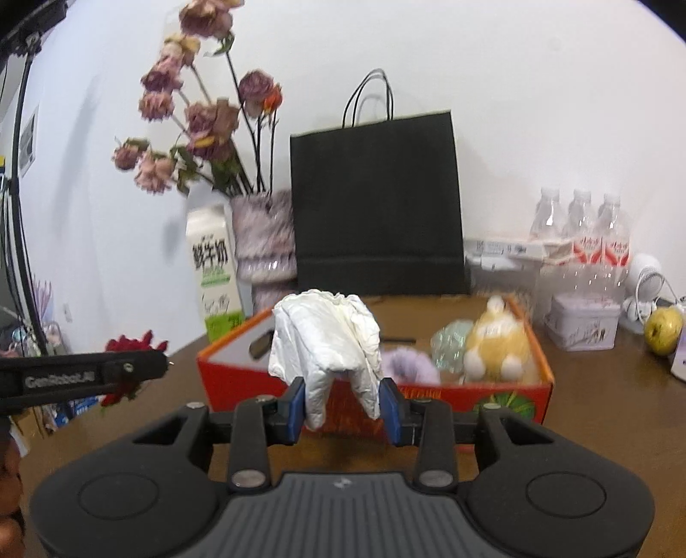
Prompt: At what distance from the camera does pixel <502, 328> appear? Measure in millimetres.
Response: approx. 215 mm

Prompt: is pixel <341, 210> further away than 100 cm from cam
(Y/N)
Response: N

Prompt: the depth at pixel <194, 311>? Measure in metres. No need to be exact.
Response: approx. 0.76 m

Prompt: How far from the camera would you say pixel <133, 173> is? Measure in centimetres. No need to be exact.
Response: approx. 70 cm

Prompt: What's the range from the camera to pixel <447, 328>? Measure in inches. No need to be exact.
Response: approx. 14 in

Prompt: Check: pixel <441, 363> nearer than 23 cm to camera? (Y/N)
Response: N

